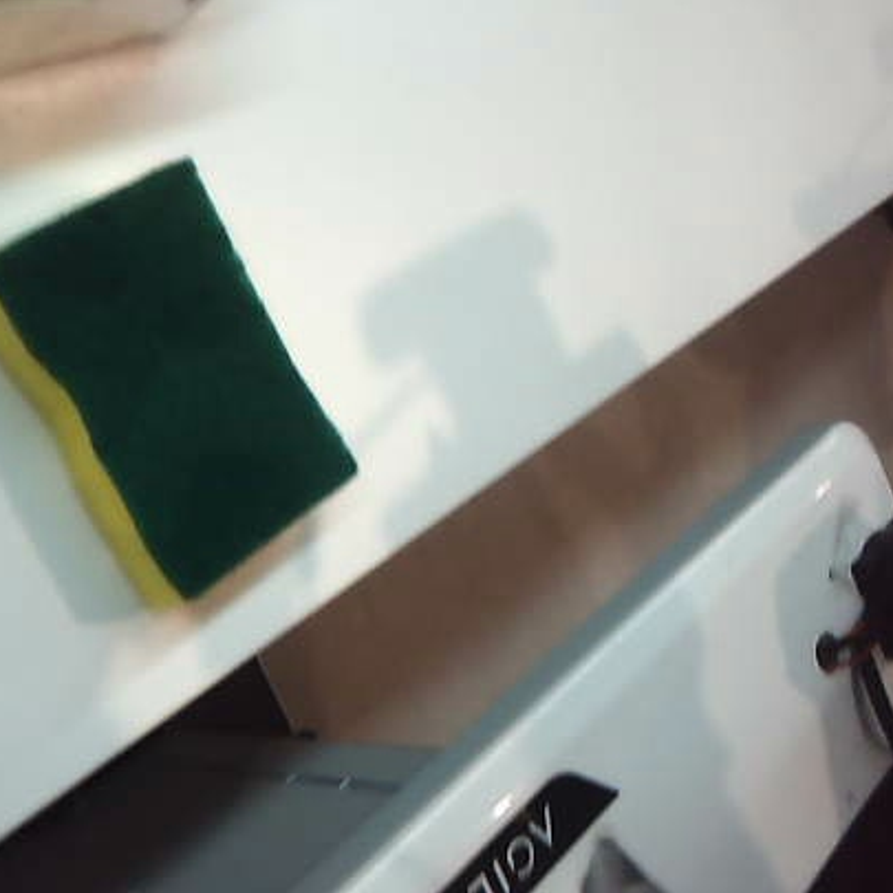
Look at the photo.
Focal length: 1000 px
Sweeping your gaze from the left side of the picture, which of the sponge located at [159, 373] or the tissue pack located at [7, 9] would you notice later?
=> the sponge
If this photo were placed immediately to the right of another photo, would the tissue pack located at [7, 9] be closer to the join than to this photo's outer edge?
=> yes
